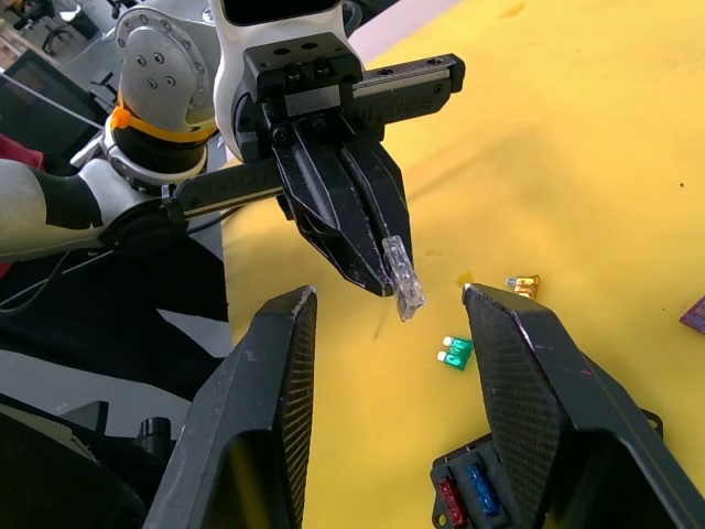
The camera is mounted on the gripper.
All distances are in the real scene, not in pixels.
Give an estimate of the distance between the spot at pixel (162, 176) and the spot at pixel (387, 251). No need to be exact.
24 centimeters.
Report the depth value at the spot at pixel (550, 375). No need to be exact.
6 centimeters.
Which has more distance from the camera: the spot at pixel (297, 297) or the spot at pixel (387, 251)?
The spot at pixel (387, 251).
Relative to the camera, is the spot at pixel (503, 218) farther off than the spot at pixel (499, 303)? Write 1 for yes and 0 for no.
1
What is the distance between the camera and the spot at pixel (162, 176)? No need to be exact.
30 centimeters.
